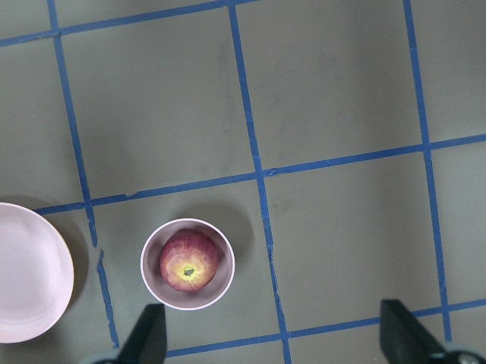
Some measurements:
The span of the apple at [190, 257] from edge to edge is 7 cm.
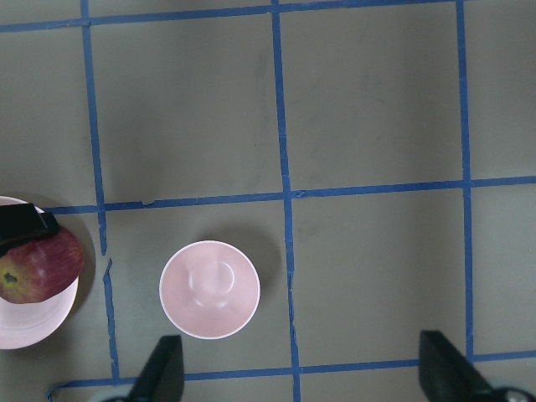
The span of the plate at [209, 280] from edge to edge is 12 cm.
